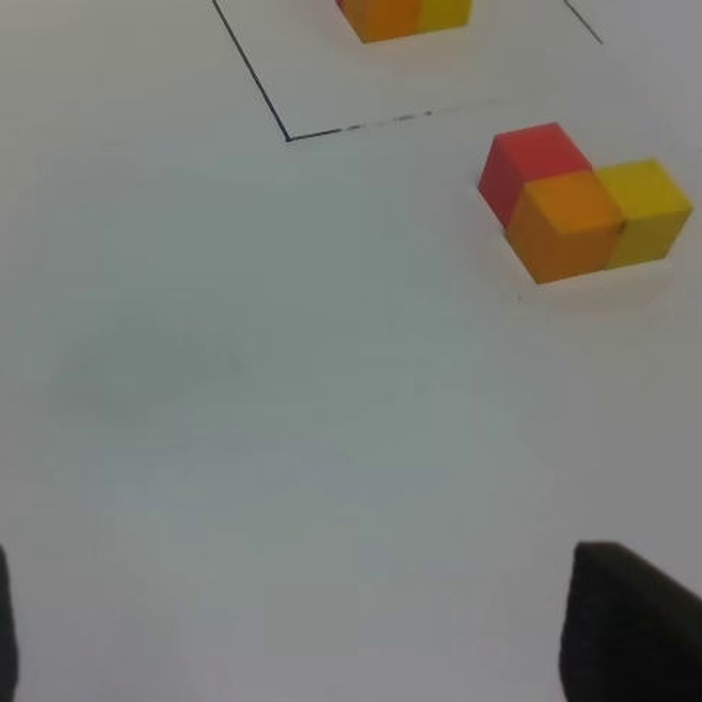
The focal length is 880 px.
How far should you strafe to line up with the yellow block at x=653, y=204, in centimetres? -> Right by 19.1 cm.
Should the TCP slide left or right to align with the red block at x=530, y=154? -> Right.
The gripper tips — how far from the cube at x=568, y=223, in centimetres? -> 36.6 cm.
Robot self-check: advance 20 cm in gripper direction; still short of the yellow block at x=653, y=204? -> Yep.
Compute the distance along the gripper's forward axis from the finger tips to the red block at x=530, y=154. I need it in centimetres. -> 38.1 cm.
